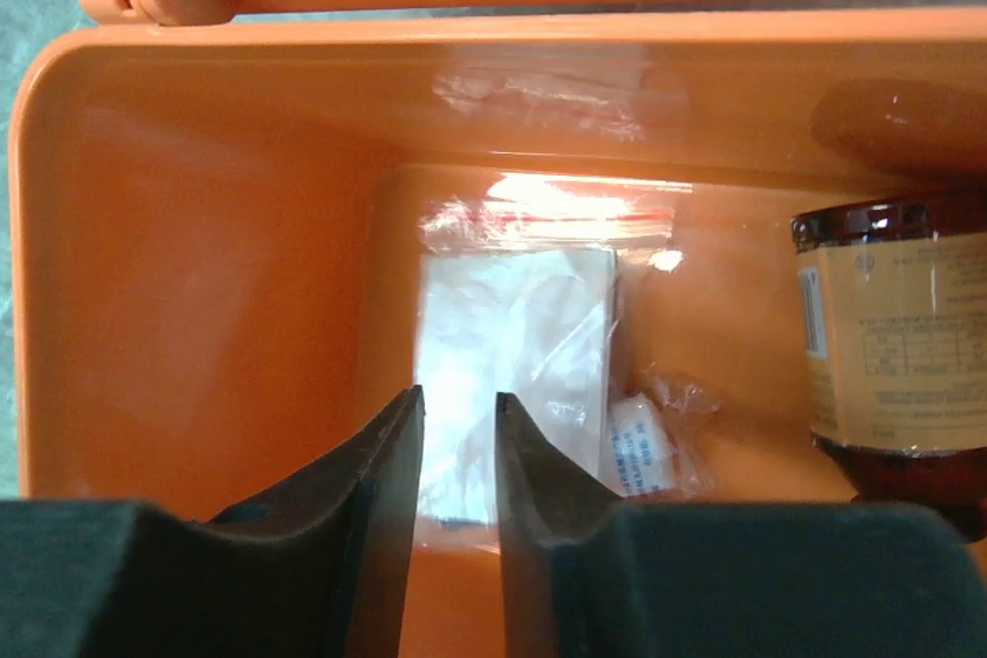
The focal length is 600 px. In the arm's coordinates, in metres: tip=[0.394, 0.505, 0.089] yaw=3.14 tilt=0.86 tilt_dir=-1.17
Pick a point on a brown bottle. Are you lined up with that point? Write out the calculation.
Brown bottle: at (902, 259)
Where the gripper would land if lowered vertically: (517, 373)
Gap right in the picture ≈ 0.097 m
Gap up in the picture ≈ 0.034 m
Picture right, in the arm's axes = (cos(yaw), sin(yaw)) = (cos(3.14), sin(3.14)) = (-1.000, 0.002)
Picture up, in the arm's axes = (-sin(yaw), cos(yaw)) = (-0.002, -1.000)
Move = gap right · picture right + gap up · picture up = 0.097 · (-1.000, 0.002) + 0.034 · (-0.002, -1.000) = (-0.097, -0.034) m
Target = tip + move = (0.394, 0.505) + (-0.097, -0.034) = (0.297, 0.471) m
Length of the move = √((-0.097)² + (-0.034)²) = 0.103 m
Lined up (within 0.02 m)? 0.103 ≥ 0.02, so no
